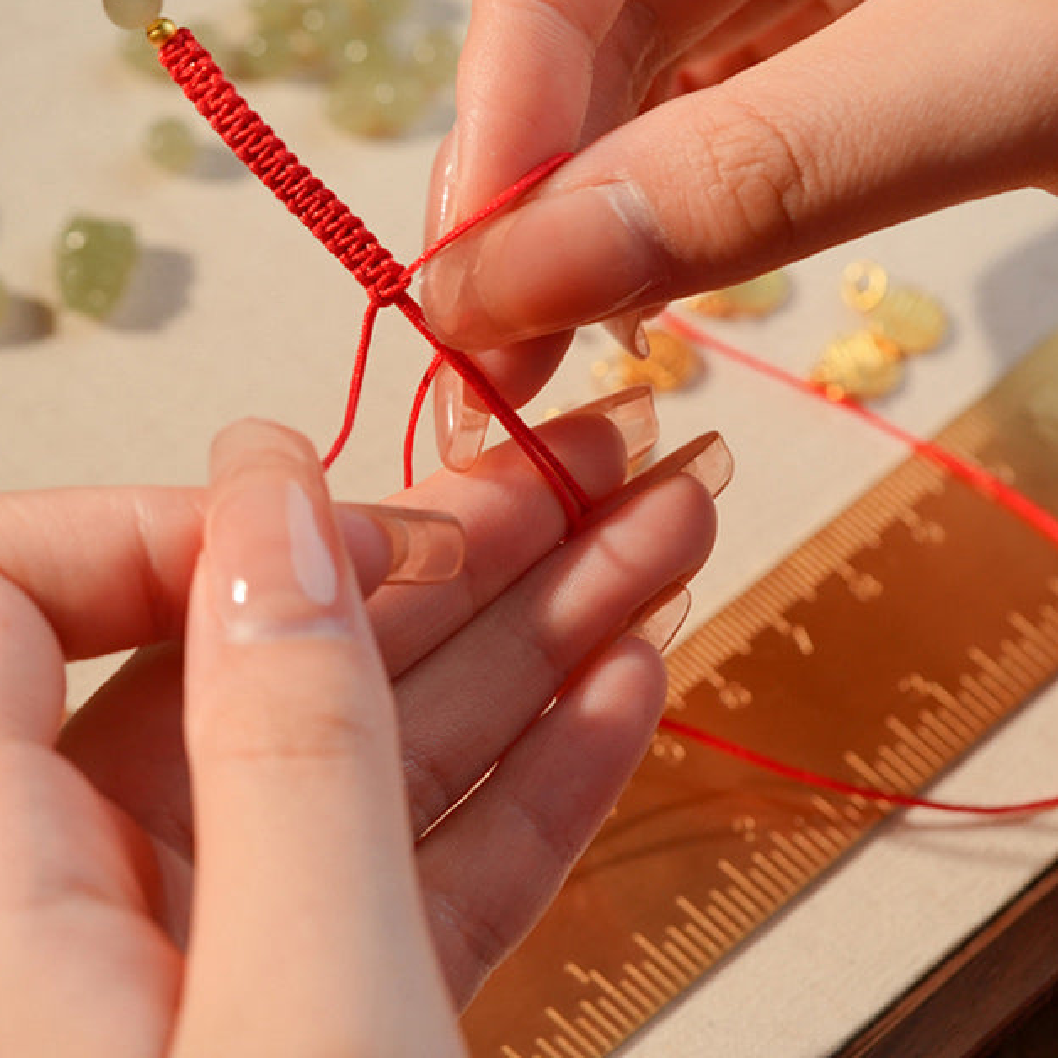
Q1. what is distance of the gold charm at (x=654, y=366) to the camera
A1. 312 mm

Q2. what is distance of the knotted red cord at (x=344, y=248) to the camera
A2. 254 mm

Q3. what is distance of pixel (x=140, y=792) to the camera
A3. 235 mm

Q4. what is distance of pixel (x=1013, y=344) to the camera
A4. 319 mm

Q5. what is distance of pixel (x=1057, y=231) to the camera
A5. 326 mm

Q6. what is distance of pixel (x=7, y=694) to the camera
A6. 210 mm

